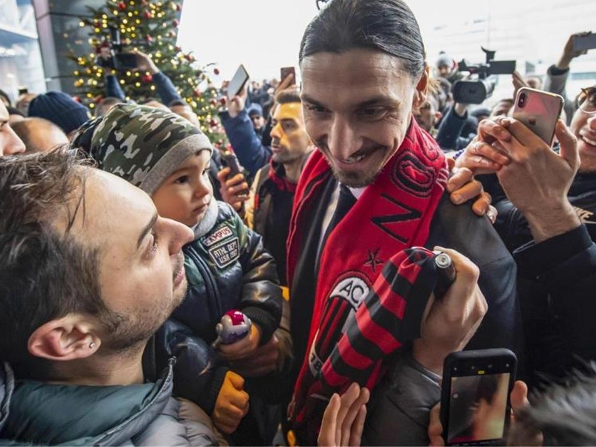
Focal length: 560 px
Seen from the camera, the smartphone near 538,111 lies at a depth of 86.7 cm.
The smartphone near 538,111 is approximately 7.1 cm in width.
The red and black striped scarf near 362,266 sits 88.9 cm from the camera.
